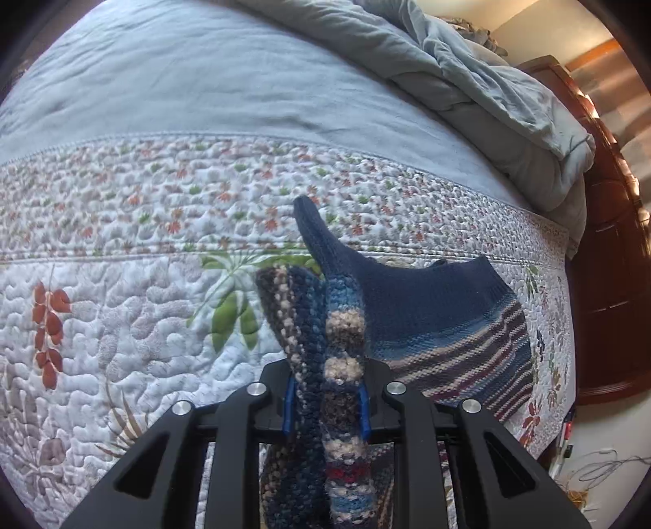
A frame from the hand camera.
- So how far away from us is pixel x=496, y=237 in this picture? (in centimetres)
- Roughly 40.9 cm.
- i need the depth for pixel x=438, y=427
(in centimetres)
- Roughly 6.2 cm.
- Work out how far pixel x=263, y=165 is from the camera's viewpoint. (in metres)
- Roughly 0.260 m.
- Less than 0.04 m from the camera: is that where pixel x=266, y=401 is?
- No.
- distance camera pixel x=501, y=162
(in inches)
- Roughly 19.8 in.
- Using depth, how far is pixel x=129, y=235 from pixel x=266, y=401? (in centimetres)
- Roughly 21.1 cm.
